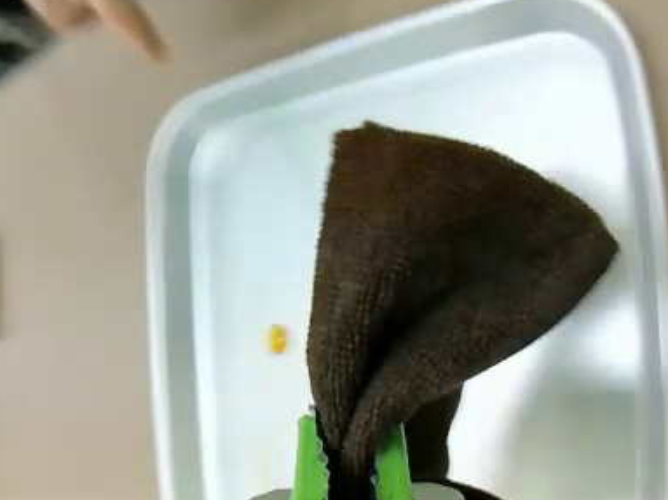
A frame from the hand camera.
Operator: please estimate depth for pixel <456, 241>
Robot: 5.2 inches
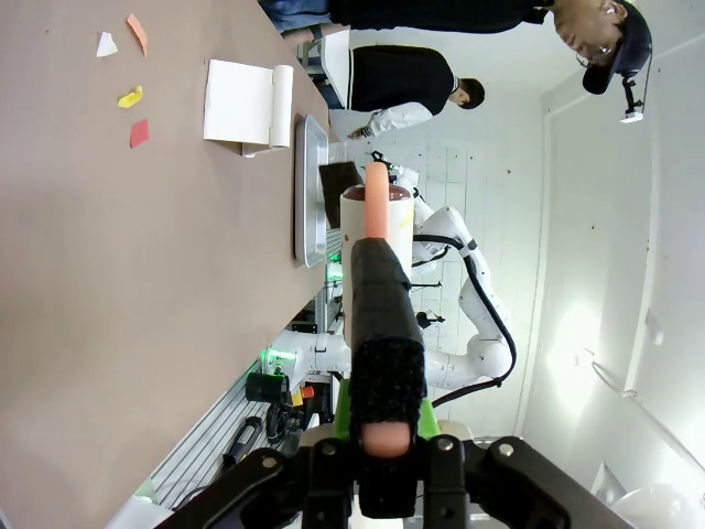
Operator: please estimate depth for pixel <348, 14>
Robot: 28.9 inches
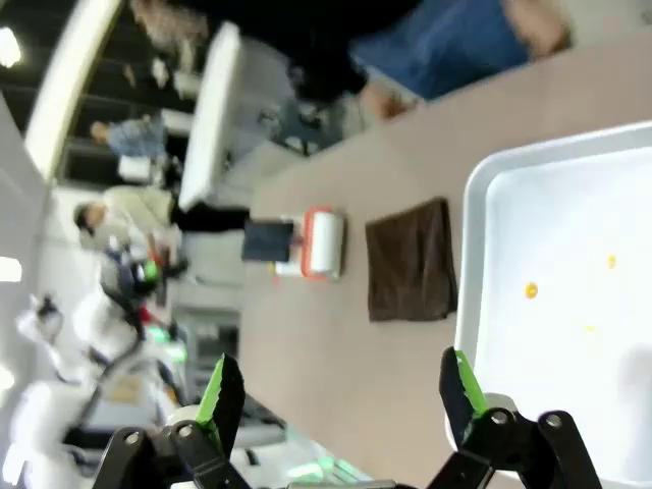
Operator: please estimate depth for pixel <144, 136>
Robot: 135.3 inches
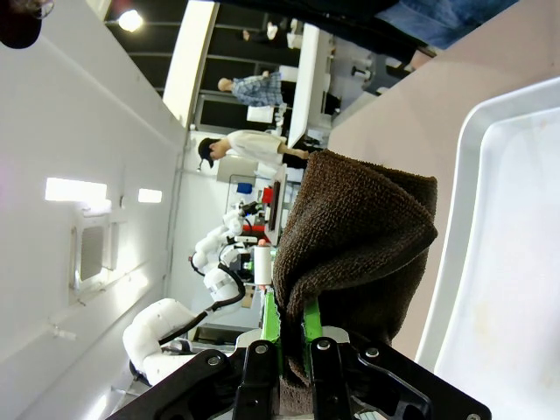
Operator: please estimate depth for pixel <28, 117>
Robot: 60.9 inches
